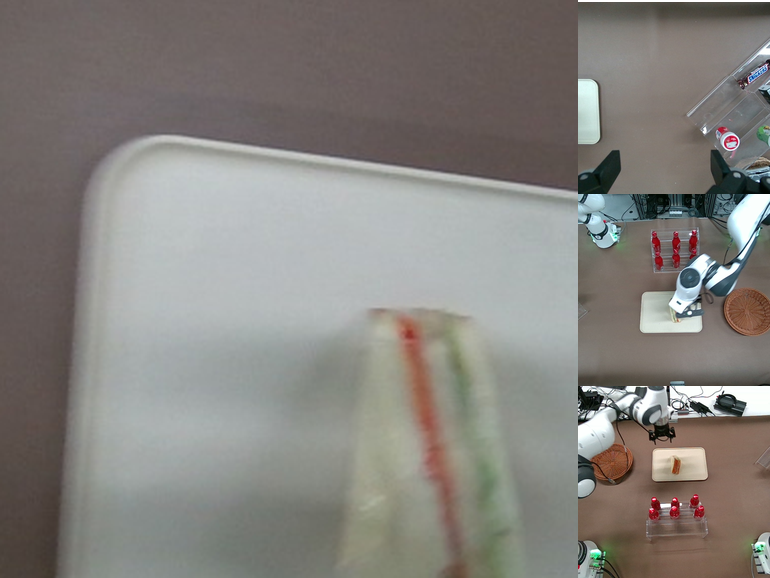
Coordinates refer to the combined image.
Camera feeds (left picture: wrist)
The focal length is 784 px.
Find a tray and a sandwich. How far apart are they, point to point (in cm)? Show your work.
Tray: pixel (224, 333), depth ≈ 36.0 cm
Sandwich: pixel (432, 488), depth ≈ 37.3 cm
Offset across the image ≈ 12.2 cm
Depth offset = 37.3 - 36.0 = 1.3 cm
Distance = √(offset across the image² + depth offset²) = √(12.2² + 1.3²) = 12.3 cm
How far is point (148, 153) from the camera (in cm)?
34.4
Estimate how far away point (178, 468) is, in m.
0.373
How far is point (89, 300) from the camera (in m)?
0.358
